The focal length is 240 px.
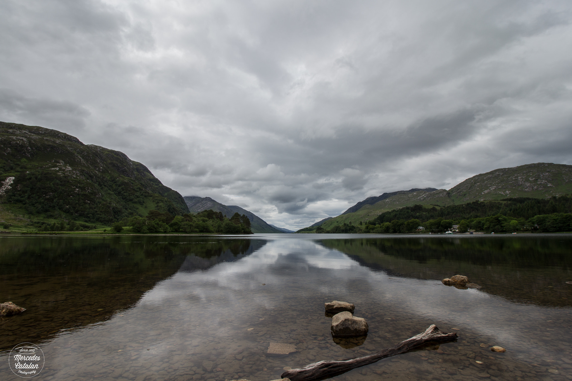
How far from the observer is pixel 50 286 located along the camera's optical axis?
897 inches

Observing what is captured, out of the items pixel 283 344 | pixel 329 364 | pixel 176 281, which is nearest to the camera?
pixel 329 364

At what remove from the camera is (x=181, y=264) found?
3831cm

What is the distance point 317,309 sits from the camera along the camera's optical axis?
17844mm

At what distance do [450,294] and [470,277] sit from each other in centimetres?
1031

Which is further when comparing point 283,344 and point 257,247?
point 257,247

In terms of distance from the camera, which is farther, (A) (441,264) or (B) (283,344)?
(A) (441,264)

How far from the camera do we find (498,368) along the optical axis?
32.9ft

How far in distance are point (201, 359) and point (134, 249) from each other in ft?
190

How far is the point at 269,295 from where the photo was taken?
71.7 feet

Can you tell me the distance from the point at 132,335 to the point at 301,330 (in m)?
9.19

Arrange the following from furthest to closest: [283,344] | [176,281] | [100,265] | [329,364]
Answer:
[100,265] → [176,281] → [283,344] → [329,364]

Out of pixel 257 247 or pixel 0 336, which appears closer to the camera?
pixel 0 336

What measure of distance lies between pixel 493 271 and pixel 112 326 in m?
42.6

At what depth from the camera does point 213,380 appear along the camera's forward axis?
29.5 feet

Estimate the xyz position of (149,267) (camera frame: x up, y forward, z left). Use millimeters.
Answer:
(-11020, 34438, 19513)

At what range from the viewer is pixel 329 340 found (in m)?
12.6

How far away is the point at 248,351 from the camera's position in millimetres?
11422

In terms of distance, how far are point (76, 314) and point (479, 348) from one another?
23544mm

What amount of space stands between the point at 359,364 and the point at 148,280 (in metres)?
24.3

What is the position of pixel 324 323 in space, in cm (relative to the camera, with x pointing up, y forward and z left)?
(-832, 1516, -243)

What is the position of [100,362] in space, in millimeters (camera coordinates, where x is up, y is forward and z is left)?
(-7250, 10188, 7832)

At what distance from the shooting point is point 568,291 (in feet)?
71.7
